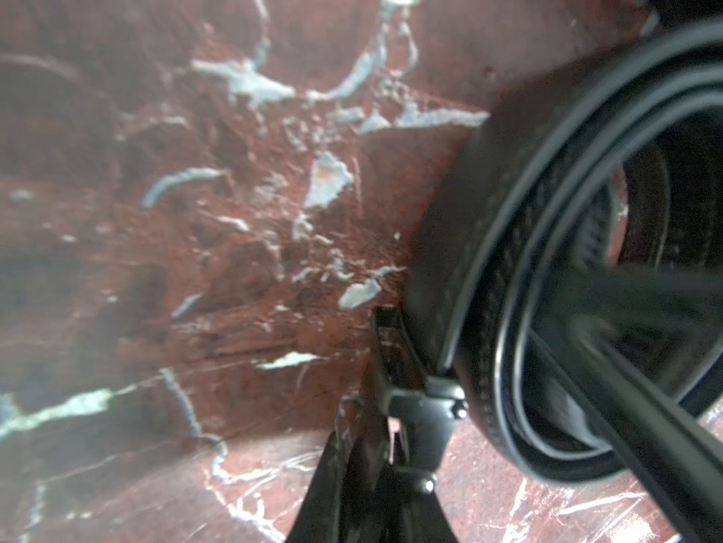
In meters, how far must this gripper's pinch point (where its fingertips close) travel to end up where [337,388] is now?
0.018

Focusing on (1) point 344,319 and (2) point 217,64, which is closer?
(2) point 217,64

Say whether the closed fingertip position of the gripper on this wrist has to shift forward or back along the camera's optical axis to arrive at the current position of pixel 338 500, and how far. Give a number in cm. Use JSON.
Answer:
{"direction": "back", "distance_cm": 3.2}

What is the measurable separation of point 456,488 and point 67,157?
0.172m

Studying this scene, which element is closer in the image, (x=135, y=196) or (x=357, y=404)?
(x=135, y=196)

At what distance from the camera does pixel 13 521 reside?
0.081 metres

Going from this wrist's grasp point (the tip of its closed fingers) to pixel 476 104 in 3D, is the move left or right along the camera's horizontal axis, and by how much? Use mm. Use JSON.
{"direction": "right", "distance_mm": 30}

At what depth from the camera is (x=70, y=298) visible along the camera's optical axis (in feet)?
0.227

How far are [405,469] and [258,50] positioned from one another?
0.292 feet

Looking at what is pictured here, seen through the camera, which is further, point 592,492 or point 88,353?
point 592,492

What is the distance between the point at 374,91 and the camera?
0.245 feet

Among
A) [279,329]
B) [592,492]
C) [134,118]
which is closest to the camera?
[134,118]

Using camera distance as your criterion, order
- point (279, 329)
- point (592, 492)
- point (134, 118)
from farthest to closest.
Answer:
point (592, 492)
point (279, 329)
point (134, 118)

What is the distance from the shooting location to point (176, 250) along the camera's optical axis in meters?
0.073

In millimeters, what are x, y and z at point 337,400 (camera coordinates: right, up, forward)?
(-8, -40, 101)

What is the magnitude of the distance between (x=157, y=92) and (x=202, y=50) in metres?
0.012

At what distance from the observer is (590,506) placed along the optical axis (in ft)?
0.630

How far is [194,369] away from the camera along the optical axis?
83mm

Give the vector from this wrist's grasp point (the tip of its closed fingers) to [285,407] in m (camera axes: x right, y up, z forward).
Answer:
(-0.026, 0.010, 0.000)

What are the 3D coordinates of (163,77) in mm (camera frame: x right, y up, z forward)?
(-40, 37, 62)

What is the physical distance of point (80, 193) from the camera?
0.064 metres

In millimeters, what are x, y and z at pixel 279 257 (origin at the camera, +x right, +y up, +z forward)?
(-21, 3, 81)

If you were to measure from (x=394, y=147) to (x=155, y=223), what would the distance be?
0.197 ft

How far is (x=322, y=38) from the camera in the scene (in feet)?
0.223

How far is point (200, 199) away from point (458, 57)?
0.238ft

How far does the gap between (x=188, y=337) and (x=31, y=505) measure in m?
0.058

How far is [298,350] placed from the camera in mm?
91
